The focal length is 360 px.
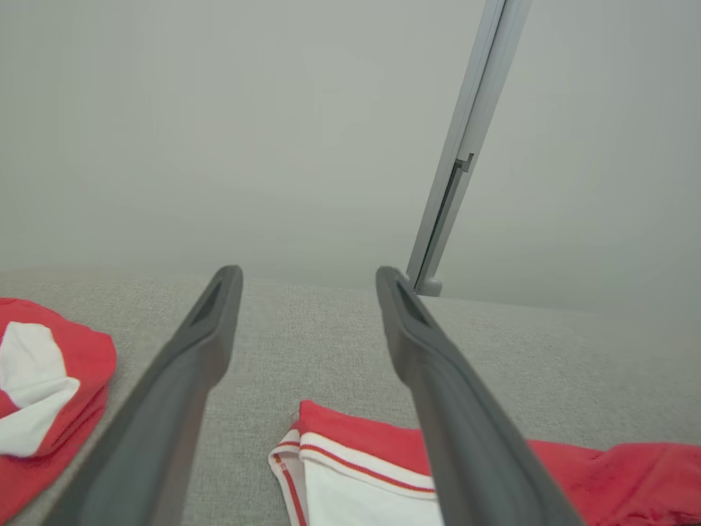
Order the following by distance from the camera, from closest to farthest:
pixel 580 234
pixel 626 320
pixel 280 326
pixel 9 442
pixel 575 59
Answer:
pixel 9 442 < pixel 280 326 < pixel 626 320 < pixel 575 59 < pixel 580 234

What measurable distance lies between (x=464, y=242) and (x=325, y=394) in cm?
54.7

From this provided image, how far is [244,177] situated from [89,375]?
1.528ft

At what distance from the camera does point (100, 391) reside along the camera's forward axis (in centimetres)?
22.8

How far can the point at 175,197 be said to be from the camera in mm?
632

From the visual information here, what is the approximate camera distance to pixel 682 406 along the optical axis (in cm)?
35.0

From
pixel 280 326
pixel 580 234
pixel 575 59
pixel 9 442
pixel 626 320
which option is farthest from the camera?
pixel 580 234

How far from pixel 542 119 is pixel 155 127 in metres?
0.672

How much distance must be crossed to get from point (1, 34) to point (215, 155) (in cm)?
36.9

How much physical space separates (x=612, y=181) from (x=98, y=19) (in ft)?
3.067

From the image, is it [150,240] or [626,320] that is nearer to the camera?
[626,320]

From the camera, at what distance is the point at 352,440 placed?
23.5 cm

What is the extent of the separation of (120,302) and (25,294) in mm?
100

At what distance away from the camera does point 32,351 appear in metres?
0.216

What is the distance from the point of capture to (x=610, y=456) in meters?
0.249

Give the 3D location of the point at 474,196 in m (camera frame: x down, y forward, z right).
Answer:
(-0.128, 0.699, 0.237)

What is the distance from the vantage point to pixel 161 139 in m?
0.581

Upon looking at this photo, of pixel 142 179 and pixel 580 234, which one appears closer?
pixel 142 179

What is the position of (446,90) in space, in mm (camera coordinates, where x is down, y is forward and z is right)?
(-289, 599, 161)

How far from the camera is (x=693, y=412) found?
0.346 meters

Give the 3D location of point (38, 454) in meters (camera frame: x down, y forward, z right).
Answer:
(0.106, 0.179, -0.171)

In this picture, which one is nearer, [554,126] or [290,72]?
[290,72]

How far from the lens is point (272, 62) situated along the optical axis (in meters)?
0.548
